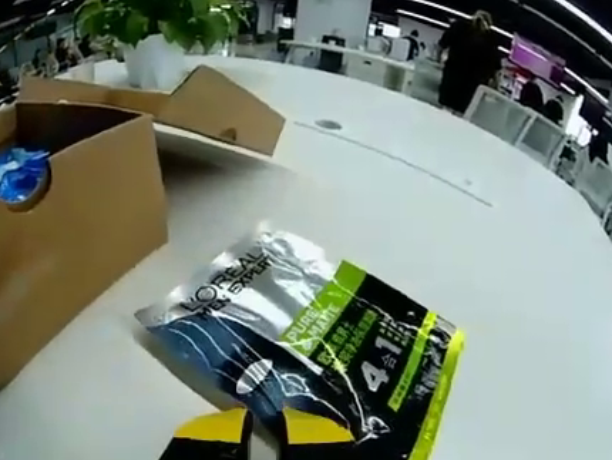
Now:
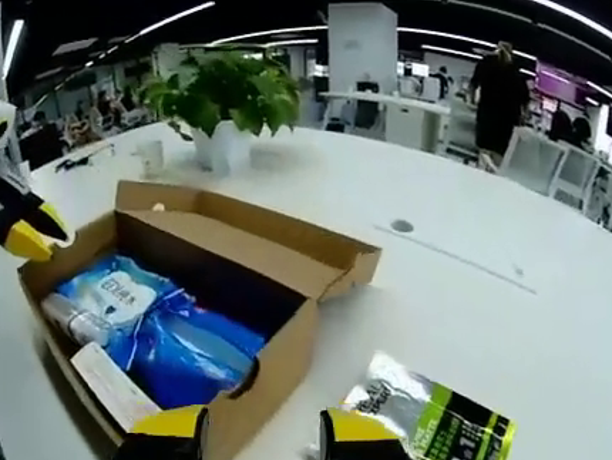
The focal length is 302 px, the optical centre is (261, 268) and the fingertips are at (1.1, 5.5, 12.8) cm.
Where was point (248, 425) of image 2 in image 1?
[65, 281]
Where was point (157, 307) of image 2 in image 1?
[17, 169]
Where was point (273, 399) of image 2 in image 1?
[112, 260]
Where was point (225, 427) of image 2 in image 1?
[4, 252]
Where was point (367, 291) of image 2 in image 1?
[267, 167]
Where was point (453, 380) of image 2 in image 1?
[369, 263]
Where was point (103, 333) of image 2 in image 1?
out of view
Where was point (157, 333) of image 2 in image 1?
[0, 185]
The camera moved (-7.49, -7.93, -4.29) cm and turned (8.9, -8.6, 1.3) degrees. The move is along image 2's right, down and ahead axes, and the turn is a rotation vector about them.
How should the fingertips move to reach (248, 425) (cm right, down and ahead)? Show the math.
In image 1: (65, 281)
Lens distortion: too large to triangulate
Depth by eye: about 18.5 cm
Right of the camera: about -0.9 cm
Down from the camera: about 10.6 cm
From the fingertips = (right, down, depth) - fingertips = (-0.9, 10.6, 18.5) - (1.1, 5.5, 12.8) = (-2.0, 5.1, 5.7) cm
Between the fingers? no
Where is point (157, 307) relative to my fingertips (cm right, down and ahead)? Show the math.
In image 1: (17, 169)
Lens distortion: too large to triangulate
Depth by eye: about 25.3 cm
Right of the camera: about -9.1 cm
Down from the camera: about 3.4 cm
From the fingertips = (right, down, depth) - fingertips = (-9.1, 3.4, 25.3) - (1.1, 5.5, 12.8) = (-10.2, -2.1, 12.5) cm
Between the fingers? no
